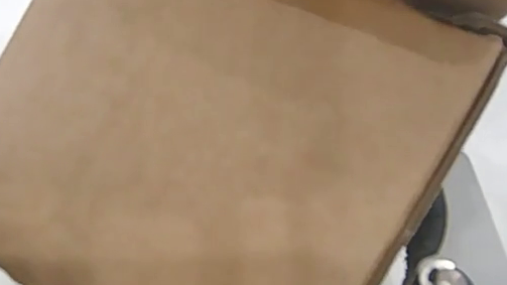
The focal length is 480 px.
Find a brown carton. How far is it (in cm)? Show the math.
Pixel: (221, 154)
Edges: (10, 40), (394, 255)
Apparent size = √((394 − 10)² + (255 − 40)²) = 440 px
True size ≈ 8.4 cm
Distance from the camera = focal length × true size / apparent size = 480 × 8.4 / 440 = 9.2 cm
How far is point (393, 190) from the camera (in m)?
0.083
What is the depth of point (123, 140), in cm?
9.2
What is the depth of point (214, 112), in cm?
9.0
